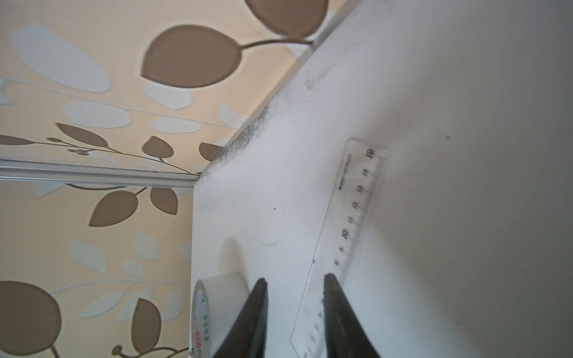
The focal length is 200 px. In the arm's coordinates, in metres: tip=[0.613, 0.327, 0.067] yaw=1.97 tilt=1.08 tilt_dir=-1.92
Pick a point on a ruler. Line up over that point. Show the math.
Ruler: at (361, 170)
Spot straight below the gripper: (357, 272)
Gap right in the image ≈ 0.008 m
Gap up in the image ≈ 0.057 m
Image right, in the arm's axes = (cos(yaw), sin(yaw)) = (cos(1.97), sin(1.97)) = (-0.389, 0.921)
Image up, in the arm's axes = (-sin(yaw), cos(yaw)) = (-0.921, -0.389)
Move = gap right × image right + gap up × image up = 0.008 × (-0.389, 0.921) + 0.057 × (-0.921, -0.389) = (-0.056, -0.015) m
Goal = tip + move = (0.613, 0.327) + (-0.056, -0.015) = (0.557, 0.312) m
Distance to move = √((-0.056)² + (-0.015)²) = 0.058 m
Already lined up (within 0.02 m)? 0.058 ≥ 0.02, so no
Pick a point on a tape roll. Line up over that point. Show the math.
Tape roll: at (221, 292)
Spot straight below the gripper: (357, 272)
Gap right in the image ≈ -0.156 m
Gap up in the image ≈ -0.047 m
Image right, in the arm's axes = (cos(yaw), sin(yaw)) = (cos(1.97), sin(1.97)) = (-0.389, 0.921)
Image up, in the arm's axes = (-sin(yaw), cos(yaw)) = (-0.921, -0.389)
Move = gap right × image right + gap up × image up = -0.156 × (-0.389, 0.921) + (-0.047) × (-0.921, -0.389) = (0.104, -0.125) m
Goal = tip + move = (0.613, 0.327) + (0.104, -0.125) = (0.717, 0.202) m
Distance to move = √(0.104² + (-0.125)²) = 0.163 m
Already lined up (within 0.02 m)? 0.163 ≥ 0.02, so no
